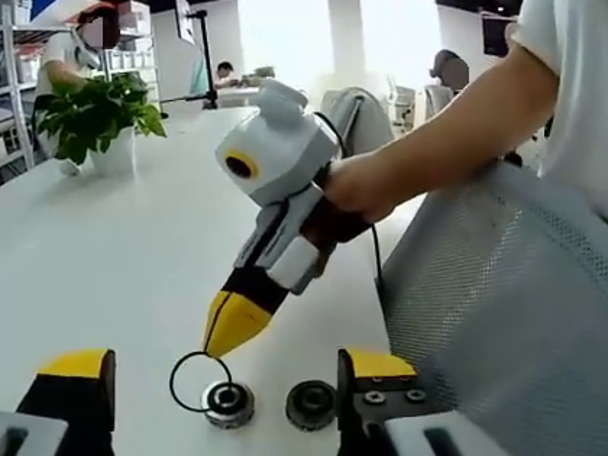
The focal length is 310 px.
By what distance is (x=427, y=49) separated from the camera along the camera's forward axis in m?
5.012

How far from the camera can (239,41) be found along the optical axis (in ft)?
15.869

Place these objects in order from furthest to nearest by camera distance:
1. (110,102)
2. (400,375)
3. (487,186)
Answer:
1. (110,102)
2. (487,186)
3. (400,375)

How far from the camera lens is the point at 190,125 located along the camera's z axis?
133.9 centimetres

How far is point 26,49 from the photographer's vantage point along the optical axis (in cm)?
167.8

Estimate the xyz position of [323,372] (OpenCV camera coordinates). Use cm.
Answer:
(2.3, 13.0, 25.6)

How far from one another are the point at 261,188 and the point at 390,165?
0.106 m

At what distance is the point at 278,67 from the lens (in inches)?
200.83

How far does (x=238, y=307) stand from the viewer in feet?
0.604

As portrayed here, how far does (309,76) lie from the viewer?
17.123ft

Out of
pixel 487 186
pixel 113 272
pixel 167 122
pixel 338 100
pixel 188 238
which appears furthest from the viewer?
pixel 167 122

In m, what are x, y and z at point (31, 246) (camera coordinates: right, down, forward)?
(-0.488, 0.042, 0.391)

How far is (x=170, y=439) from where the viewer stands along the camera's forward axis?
0.596 feet

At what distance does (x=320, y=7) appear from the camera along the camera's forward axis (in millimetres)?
4666

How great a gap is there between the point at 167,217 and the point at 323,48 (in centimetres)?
562.5

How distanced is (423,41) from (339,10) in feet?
5.794

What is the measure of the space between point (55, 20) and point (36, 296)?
3.981 meters

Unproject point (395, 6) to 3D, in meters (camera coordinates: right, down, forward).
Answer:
(2.075, -4.197, 4.664)

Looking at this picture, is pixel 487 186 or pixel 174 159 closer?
pixel 487 186

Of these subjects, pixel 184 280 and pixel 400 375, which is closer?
pixel 400 375

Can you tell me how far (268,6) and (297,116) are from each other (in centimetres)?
597.0

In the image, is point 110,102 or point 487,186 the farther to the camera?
point 110,102

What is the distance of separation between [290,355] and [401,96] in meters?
5.318
